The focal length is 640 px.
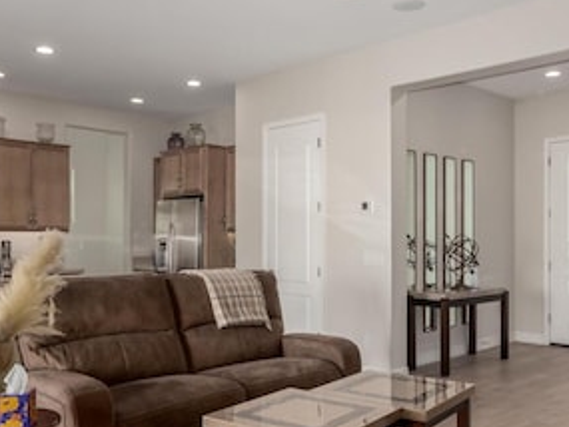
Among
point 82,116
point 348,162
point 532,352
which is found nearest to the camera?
point 348,162

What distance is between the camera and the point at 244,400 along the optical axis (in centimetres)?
329

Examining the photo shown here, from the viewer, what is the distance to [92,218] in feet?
26.6

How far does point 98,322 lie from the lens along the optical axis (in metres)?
3.41

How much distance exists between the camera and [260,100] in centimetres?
649

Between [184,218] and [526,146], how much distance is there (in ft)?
13.7

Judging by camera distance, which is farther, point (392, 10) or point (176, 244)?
point (176, 244)

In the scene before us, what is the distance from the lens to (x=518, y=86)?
23.0 feet

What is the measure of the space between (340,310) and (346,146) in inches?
57.4

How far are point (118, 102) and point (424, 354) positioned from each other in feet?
15.1

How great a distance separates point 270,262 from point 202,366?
2666 mm

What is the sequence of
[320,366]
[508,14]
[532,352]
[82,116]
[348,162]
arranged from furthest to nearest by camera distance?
[82,116] → [532,352] → [348,162] → [508,14] → [320,366]

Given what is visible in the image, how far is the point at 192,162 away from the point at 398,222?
321 cm

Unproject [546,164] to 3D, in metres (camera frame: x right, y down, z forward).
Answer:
(3.05, -0.56, 7.38)

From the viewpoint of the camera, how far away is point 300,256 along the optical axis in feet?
19.8

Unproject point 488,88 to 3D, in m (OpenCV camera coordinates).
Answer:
(2.28, -1.38, 7.12)

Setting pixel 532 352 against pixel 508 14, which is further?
pixel 532 352

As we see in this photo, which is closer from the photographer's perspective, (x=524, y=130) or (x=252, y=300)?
(x=252, y=300)

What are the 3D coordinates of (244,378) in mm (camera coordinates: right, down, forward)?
(-215, 900, 3433)

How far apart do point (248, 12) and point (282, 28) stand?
0.42 m

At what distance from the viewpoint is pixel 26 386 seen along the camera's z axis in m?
2.29

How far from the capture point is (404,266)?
17.8ft

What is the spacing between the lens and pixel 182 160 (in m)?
7.88
